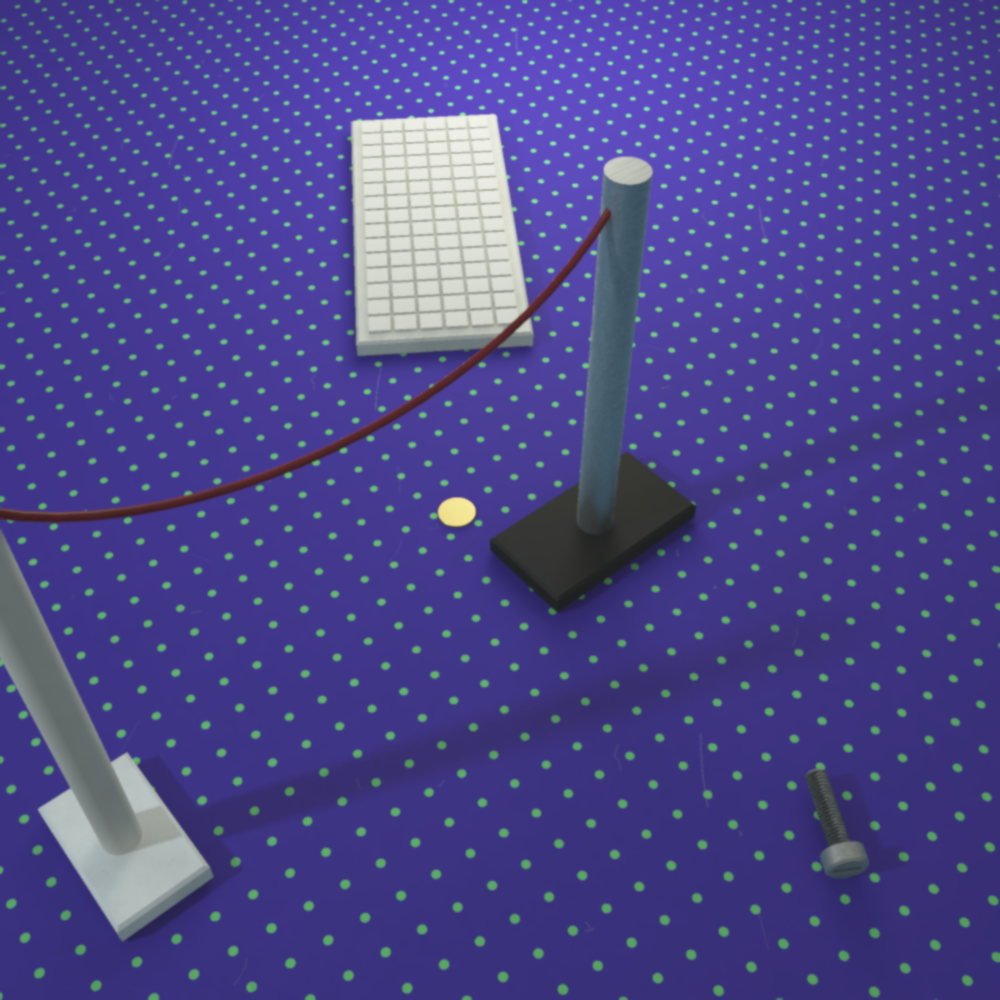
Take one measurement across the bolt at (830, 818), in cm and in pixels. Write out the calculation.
Real span ≈ 5.8 cm
Edges: (814, 769), (850, 876)
Span in pixels = sqrt((850 - 814)^2 + (876 - 769)^2) = 113 px
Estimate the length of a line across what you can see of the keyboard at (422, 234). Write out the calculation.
Real span ≈ 12.9 cm
Edges: (354, 238), (515, 230)
Span in pixels = sqrt((515 - 354)^2 + (238 - 230)^2) = 161 px
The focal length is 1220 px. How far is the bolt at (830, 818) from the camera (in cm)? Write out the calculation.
Distance = focal length * real span / span in pixels = 1220 * 5.8 / 113 = 62.6 cm
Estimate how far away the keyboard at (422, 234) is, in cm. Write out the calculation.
Distance = focal length * real span / span in pixels = 1220 * 12.9 / 161 = 97.8 cm
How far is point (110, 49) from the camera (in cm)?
119.6
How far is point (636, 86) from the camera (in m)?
1.154
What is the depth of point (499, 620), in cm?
74.3
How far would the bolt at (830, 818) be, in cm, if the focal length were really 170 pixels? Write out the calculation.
Distance = focal length * real span / span in pixels = 170 * 5.8 / 113 = 8.7 cm
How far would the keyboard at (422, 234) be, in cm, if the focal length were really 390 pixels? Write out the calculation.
Distance = focal length * real span / span in pixels = 390 * 12.9 / 161 = 31.2 cm
